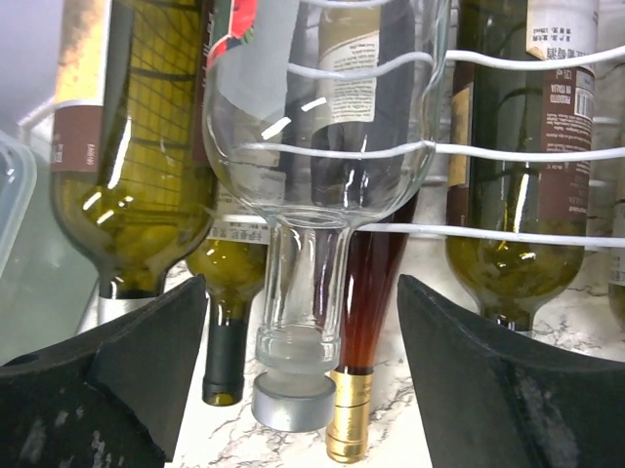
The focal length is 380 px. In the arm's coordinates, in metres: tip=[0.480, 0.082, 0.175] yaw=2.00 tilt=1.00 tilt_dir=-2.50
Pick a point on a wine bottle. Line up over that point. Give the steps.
Wine bottle: at (376, 253)
Where the gripper would land: (300, 286)
Error right in the picture: about 0.013 m
Error up in the picture: about 0.017 m
Picture right, in the arm's axes = (cos(yaw), sin(yaw)) = (cos(2.00), sin(2.00)) = (-0.416, 0.909)
Picture up, in the arm's axes = (-sin(yaw), cos(yaw)) = (-0.909, -0.416)
Move = error right * picture right + error up * picture up = 0.013 * (-0.416, 0.909) + 0.017 * (-0.909, -0.416) = (-0.021, 0.005) m
Target = tip + move = (0.480, 0.082) + (-0.021, 0.005) = (0.459, 0.087) m
Distance to move = sqrt((-0.021)^2 + 0.005^2) = 0.022 m
Lined up already (within 0.02 m)? 0.022 >= 0.02, so no
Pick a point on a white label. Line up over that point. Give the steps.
White label: at (561, 24)
Where the gripper would land: (300, 286)
Error right in the picture: about 0.114 m
Error up in the picture: about 0.127 m
Picture right, in the arm's axes = (cos(yaw), sin(yaw)) = (cos(2.00), sin(2.00)) = (-0.416, 0.909)
Picture up, in the arm's axes = (-sin(yaw), cos(yaw)) = (-0.909, -0.416)
Move = error right * picture right + error up * picture up = 0.114 * (-0.416, 0.909) + 0.127 * (-0.909, -0.416) = (-0.163, 0.051) m
Target = tip + move = (0.480, 0.082) + (-0.163, 0.051) = (0.317, 0.133) m
Distance to move = sqrt((-0.163)^2 + 0.051^2) = 0.171 m
Lined up already (within 0.02 m)? 0.171 >= 0.02, so no
